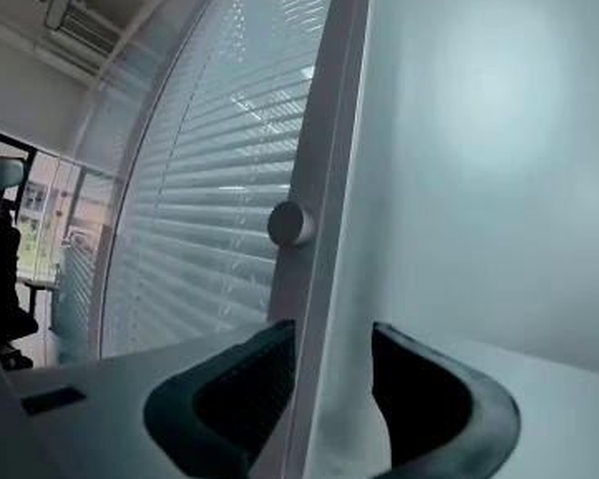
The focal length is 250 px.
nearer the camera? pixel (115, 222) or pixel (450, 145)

Should be pixel (450, 145).

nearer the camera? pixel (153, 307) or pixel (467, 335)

Should be pixel (467, 335).

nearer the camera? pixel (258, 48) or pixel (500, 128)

Should be pixel (500, 128).

